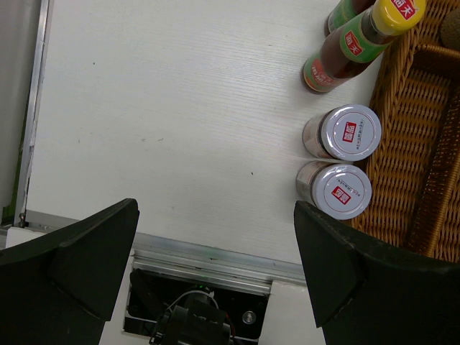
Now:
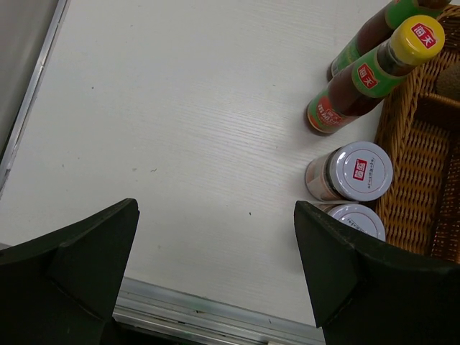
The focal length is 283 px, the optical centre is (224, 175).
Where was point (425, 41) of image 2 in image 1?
[405, 12]
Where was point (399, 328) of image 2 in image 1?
on the gripper
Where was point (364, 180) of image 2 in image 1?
[353, 142]
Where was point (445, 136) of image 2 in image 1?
[445, 85]
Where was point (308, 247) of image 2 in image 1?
on the gripper
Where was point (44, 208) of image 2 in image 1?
[69, 180]
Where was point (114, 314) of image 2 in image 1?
[139, 264]
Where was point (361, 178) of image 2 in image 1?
[351, 140]
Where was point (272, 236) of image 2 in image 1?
[273, 192]
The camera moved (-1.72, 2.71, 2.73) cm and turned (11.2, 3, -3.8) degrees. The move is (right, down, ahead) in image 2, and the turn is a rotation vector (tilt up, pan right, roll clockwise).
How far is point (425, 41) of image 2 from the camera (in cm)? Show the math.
In image 1: (405, 12)
Lens distortion: small
Corrected for the turn = (405, 12) rotated by (-11.2, -3, 3.8) degrees = (379, 93)
Disparity in y = 93 − 41 = 52 px
Pixels from centre = 93 − 175 = -82 px
Depth = (focal length × move down − pixels from centre × move ahead) / disparity = (283 × 2.71 − (-82) × 2.73) / 52 = (766.93 − (-223.86)) / 52 = 990.79 / 52 = 19.1 cm
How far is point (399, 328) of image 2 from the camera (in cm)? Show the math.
In image 1: it moves with the camera, so can't triangulate
Depth ≈ 6.2 cm
